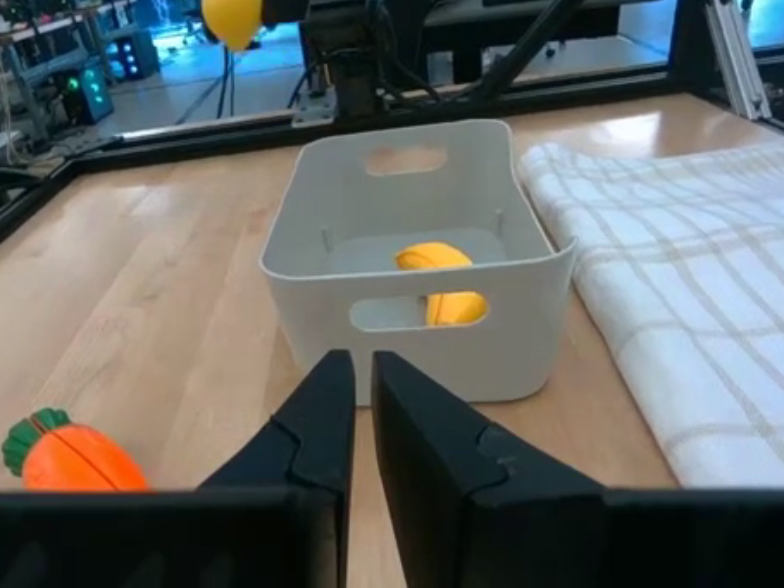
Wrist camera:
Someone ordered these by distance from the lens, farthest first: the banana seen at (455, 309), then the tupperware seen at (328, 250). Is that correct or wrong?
wrong
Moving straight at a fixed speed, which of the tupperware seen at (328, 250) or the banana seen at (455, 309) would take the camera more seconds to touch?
the tupperware
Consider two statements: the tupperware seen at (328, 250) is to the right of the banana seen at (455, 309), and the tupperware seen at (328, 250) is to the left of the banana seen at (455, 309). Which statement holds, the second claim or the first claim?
the second claim
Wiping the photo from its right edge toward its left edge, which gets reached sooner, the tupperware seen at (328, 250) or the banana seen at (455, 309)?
the banana
